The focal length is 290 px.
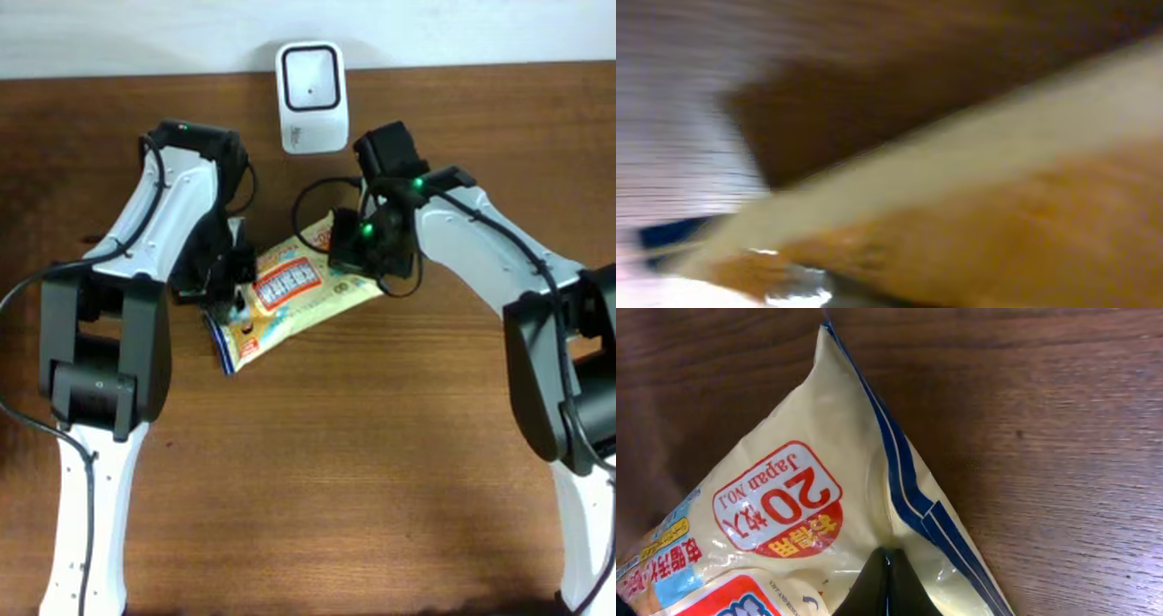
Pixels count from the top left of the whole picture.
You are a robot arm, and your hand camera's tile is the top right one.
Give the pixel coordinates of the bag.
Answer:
[1002,195]

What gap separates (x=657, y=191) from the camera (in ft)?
0.239

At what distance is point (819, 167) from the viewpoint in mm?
72

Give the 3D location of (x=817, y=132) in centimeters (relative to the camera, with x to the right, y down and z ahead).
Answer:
(-1.6, -0.5, 6.4)

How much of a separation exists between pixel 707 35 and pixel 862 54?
2.5 cm

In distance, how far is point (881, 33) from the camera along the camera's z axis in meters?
0.048

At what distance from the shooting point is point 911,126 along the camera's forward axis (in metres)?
0.064

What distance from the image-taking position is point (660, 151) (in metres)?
0.063

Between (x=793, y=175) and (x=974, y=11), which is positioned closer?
(x=974, y=11)

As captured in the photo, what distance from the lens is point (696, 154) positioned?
0.065m

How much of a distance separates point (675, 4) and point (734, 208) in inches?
2.20

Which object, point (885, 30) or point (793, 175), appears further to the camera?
point (793, 175)

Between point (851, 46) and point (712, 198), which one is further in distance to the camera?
point (712, 198)

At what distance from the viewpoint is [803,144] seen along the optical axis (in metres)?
0.066

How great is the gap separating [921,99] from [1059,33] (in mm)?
27

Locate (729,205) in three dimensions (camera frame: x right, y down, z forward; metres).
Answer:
(-0.045, 0.014, 0.081)

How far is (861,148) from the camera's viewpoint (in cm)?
6.8

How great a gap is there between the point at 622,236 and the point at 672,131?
56mm
